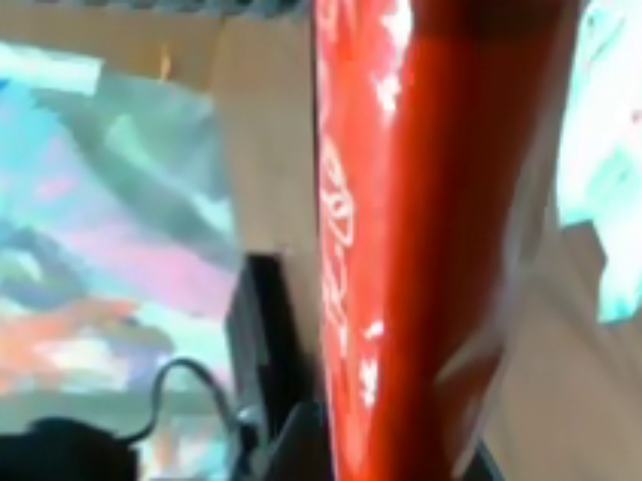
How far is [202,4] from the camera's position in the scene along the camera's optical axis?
0.474 metres

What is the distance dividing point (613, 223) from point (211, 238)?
33.46 inches

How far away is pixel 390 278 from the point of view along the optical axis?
6.0cm

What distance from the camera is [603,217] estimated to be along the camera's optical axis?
0.863ft

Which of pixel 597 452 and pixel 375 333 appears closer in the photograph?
pixel 375 333

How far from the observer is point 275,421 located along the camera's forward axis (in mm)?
535

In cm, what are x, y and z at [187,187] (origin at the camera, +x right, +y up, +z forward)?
(-14.0, 5.8, 105.3)

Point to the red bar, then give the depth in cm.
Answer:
[433,31], 5.1 cm

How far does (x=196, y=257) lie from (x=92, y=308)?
0.447 feet

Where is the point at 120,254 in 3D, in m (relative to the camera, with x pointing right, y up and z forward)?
(-0.218, -0.012, 1.100)

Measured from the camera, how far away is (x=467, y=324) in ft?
0.203

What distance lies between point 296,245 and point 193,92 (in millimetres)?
430

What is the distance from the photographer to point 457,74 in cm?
5.2

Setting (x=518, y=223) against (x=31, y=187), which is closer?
(x=518, y=223)

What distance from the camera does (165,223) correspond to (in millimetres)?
1080

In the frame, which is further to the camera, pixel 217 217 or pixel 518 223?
pixel 217 217

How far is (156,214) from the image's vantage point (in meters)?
1.073

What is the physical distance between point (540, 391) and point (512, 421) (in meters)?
0.021
